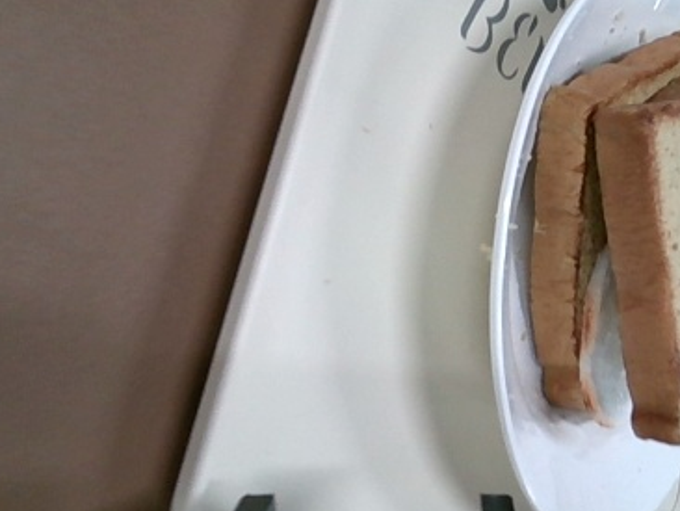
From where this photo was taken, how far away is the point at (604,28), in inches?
~9.8 inches.

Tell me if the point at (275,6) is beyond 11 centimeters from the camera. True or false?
True.

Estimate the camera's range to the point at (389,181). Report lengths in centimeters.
~21.3 centimeters.

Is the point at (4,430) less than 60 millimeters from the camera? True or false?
False.

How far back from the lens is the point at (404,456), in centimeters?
~22.8 centimeters.

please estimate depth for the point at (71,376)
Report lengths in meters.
~0.154 meters.

